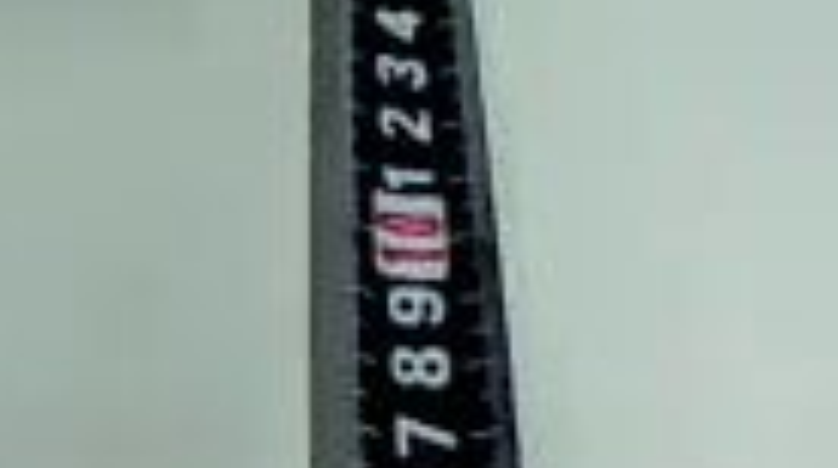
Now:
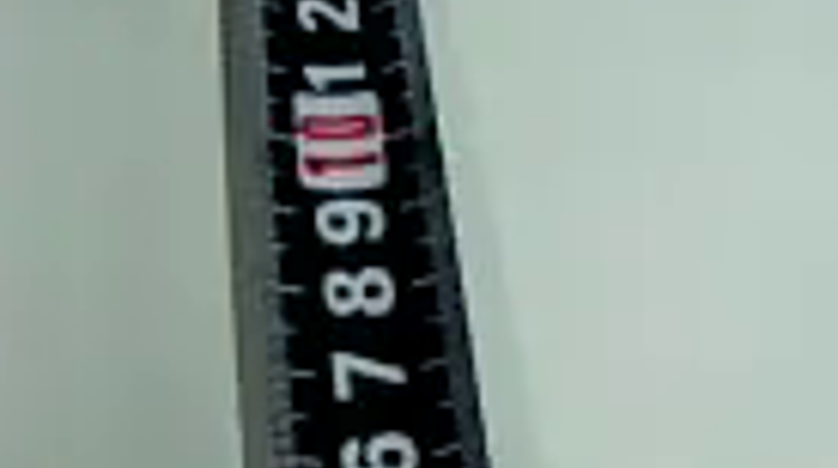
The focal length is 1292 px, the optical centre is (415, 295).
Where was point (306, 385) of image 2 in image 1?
[357, 157]
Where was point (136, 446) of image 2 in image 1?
[215, 217]
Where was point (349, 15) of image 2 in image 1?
out of view
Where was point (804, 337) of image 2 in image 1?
[744, 174]
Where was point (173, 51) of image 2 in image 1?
out of view
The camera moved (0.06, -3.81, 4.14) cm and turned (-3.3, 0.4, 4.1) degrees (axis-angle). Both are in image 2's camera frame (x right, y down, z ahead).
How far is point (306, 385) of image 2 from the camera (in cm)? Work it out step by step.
Same point in image 1: (357, 157)
Lens distortion: small
Without the rotation = (357, 157) rotated by (3.3, -0.4, -4.1) degrees = (335, 86)
Shift in y = 86 − 385 = -299 px
Pixels from centre = 86 − 295 = -209 px
Depth = (focal length × move down − pixels from centre × move ahead) ÷ shift = (1292 × (-3.81) − (-209) × 4.14) ÷ (-299) = (-4922.52 − (-865.26)) ÷ (-299) = -4057.26 ÷ (-299) = 13.6 cm
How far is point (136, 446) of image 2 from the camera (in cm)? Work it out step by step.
Same point in image 1: (215, 217)
Lens distortion: small
Without the rotation = (215, 217) rotated by (3.3, -0.4, -4.1) degrees = (197, 157)
Shift in y = 157 − 446 = -289 px
Pixels from centre = 157 − 295 = -138 px
Depth = (focal length × move down − pixels from centre × move ahead) ÷ shift = (1292 × (-3.81) − (-138) × 4.14) ÷ (-289) = (-4922.52 − (-571.32)) ÷ (-289) = -4351.2 ÷ (-289) = 15.1 cm
